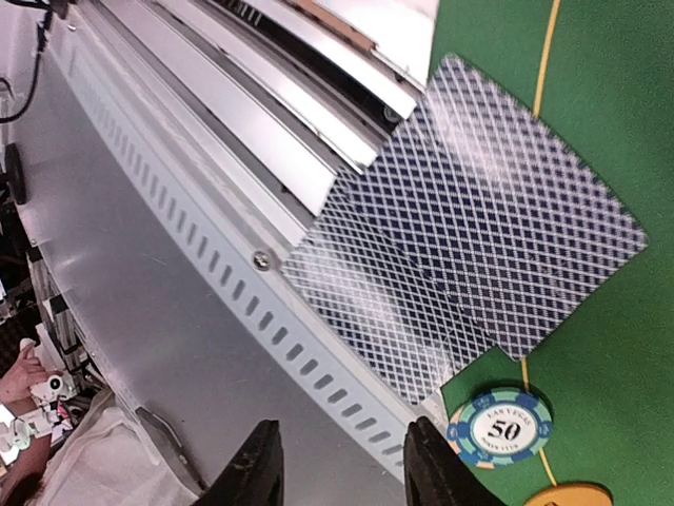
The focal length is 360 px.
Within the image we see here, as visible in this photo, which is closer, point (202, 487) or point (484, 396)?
point (484, 396)

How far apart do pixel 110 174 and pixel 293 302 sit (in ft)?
0.605

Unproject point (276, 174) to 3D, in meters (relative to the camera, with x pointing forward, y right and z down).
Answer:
(0.151, -0.027, -0.033)

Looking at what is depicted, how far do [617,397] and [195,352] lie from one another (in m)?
0.258

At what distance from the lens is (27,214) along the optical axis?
18.72 inches

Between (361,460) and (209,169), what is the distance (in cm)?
18.3

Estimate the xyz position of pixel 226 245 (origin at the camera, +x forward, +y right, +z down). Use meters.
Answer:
(0.181, -0.058, -0.003)

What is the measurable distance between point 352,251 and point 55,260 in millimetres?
519

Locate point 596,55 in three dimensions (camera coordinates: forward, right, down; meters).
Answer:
(0.074, 0.074, -0.056)

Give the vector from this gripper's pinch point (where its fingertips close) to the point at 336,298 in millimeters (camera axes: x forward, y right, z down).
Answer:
(59, -2, -32)

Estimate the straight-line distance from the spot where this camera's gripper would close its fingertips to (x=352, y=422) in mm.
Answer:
95

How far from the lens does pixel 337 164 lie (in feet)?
0.443

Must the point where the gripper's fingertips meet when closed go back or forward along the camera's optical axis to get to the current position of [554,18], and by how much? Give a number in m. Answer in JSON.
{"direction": "back", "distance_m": 0.017}

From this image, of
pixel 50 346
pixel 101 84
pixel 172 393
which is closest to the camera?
pixel 101 84

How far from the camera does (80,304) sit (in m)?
0.405

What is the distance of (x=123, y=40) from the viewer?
0.180m

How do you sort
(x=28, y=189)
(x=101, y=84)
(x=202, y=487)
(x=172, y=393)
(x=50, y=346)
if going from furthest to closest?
(x=50, y=346) → (x=28, y=189) → (x=202, y=487) → (x=172, y=393) → (x=101, y=84)

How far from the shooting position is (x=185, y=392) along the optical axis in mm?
288

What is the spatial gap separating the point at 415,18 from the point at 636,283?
4.47 inches

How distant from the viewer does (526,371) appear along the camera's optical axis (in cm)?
11.8

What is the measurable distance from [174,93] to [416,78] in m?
0.133

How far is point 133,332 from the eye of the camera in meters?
0.310

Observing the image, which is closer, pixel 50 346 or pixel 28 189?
pixel 28 189

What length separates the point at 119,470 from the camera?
570 mm

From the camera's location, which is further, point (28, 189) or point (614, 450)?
point (28, 189)

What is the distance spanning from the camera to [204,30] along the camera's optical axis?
5.65 inches

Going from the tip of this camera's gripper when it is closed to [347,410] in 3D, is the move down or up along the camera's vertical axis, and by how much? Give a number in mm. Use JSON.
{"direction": "down", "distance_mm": 32}
